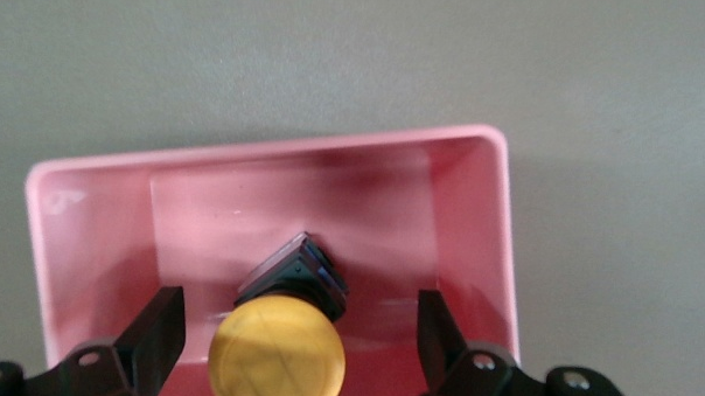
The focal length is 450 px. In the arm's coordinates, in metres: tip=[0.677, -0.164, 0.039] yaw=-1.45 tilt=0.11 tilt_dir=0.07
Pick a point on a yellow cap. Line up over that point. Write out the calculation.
Yellow cap: pixel (276, 352)
Spot straight below the gripper: (304, 305)
Gap right in the image ~ -0.006 m
Gap up in the image ~ 0.001 m
Image right, in the arm's axes = (cos(yaw), sin(yaw)) = (cos(-1.45), sin(-1.45)) = (0.121, -0.993)
Image up, in the arm's axes = (-sin(yaw), cos(yaw)) = (0.993, 0.121)
Move = gap right * image right + gap up * image up = -0.006 * (0.121, -0.993) + 0.001 * (0.993, 0.121) = (0.000, 0.006) m
Goal = tip + move = (0.677, -0.164) + (0.000, 0.006) = (0.677, -0.158) m
Length of the move = sqrt(0.000**2 + 0.006**2) = 0.006 m
Lined up to begin with (within 0.02 m)? 0.006 < 0.02, so yes
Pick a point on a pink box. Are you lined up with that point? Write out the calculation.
Pink box: pixel (407, 209)
Spot straight below the gripper: (304, 305)
Gap right in the image ~ 0.044 m
Gap up in the image ~ 0.028 m
Image right, in the arm's axes = (cos(yaw), sin(yaw)) = (cos(-1.45), sin(-1.45)) = (0.121, -0.993)
Image up, in the arm's axes = (-sin(yaw), cos(yaw)) = (0.993, 0.121)
Move = gap right * image right + gap up * image up = 0.044 * (0.121, -0.993) + 0.028 * (0.993, 0.121) = (0.033, -0.040) m
Goal = tip + move = (0.677, -0.164) + (0.033, -0.040) = (0.710, -0.204) m
Length of the move = sqrt(0.033**2 + (-0.040)**2) = 0.052 m
Lined up (within 0.02 m)? 0.052 >= 0.02, so no
